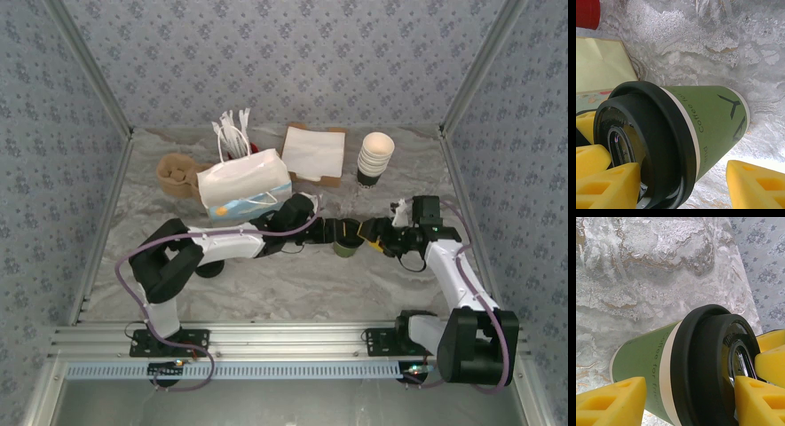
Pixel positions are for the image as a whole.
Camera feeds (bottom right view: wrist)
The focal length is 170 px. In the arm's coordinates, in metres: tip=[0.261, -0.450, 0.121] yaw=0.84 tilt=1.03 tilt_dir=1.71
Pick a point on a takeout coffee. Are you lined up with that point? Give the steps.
Takeout coffee: at (645, 361)
Spot straight below the gripper: (688, 386)
Gap right in the image ≈ -0.007 m
Gap up in the image ≈ 0.014 m
Image right, in the arm's axes = (cos(yaw), sin(yaw)) = (cos(0.84), sin(0.84)) = (0.667, 0.745)
Image up, in the arm's axes = (-sin(yaw), cos(yaw)) = (-0.745, 0.667)
Move = gap right × image right + gap up × image up = -0.007 × (0.667, 0.745) + 0.014 × (-0.745, 0.667) = (-0.015, 0.004) m
Goal = tip + move = (0.261, -0.450) + (-0.015, 0.004) = (0.246, -0.446) m
Length of the move = √((-0.015)² + 0.004²) = 0.016 m
Lined up (within 0.02 m)? 0.016 < 0.02, so yes
